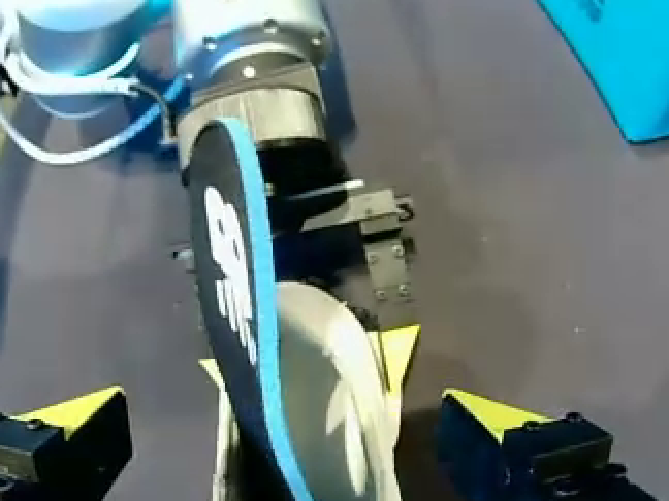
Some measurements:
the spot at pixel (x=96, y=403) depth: 9.3 cm.
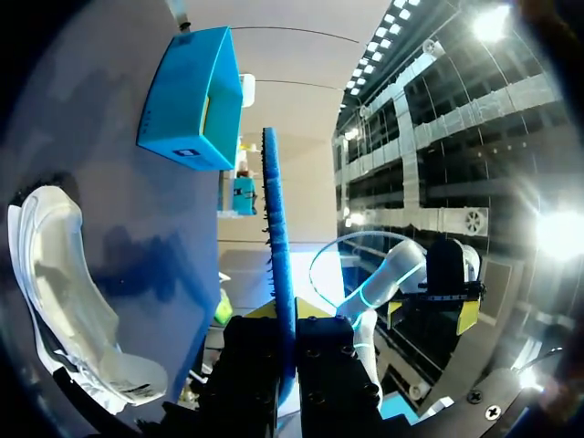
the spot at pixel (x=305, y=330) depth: 7.3 cm.
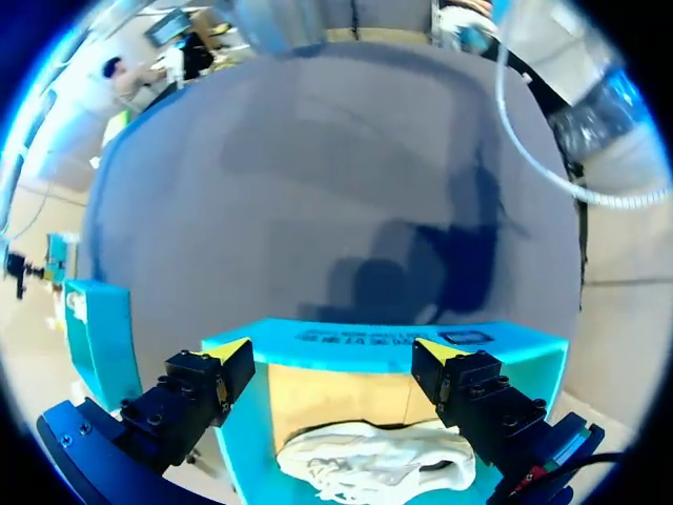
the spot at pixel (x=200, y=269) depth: 33.5 cm.
